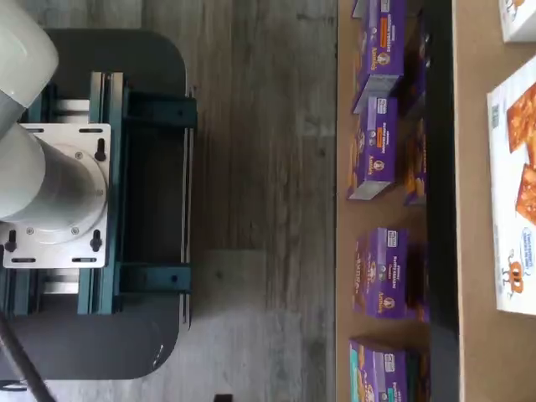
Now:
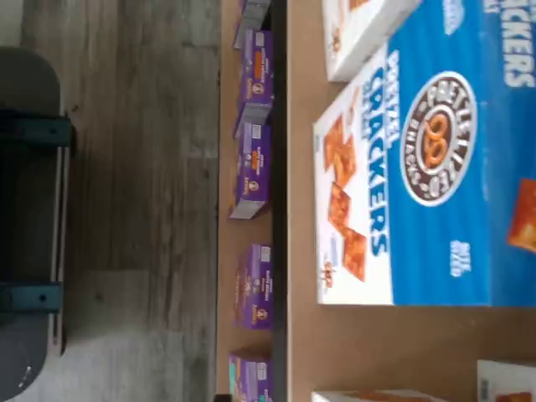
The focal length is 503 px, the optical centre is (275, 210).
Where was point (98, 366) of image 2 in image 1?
[219, 343]
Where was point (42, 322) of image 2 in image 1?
[173, 302]
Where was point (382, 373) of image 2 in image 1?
out of view
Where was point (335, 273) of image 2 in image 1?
[528, 276]
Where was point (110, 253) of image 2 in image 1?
[229, 233]
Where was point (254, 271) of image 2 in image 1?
[379, 257]
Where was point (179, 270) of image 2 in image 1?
[296, 251]
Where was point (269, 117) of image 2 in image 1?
[393, 90]
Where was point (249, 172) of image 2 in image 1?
[374, 151]
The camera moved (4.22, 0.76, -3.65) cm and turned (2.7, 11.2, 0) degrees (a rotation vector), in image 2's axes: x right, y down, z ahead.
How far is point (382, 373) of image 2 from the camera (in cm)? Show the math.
Match in image 1: out of view, so can't triangulate
Estimated depth ≈ 37.1 cm
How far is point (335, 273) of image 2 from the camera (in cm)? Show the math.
Match in image 1: (528, 276)
Lens distortion: small
Without the rotation = (528, 276) rotated by (-2.7, -11.2, 0) degrees = (416, 295)
Parallax in x = 416 − 335 = 81 px
Pixels from centre = 416 − 275 = 141 px
Depth = (focal length × move right − pixels from centre × move ahead) / parallax = (503 × 4.22 − 141 × (-3.65)) / 81 = (2122.66 − (-514.65)) / 81 = 2637.31 / 81 = 32.6 cm
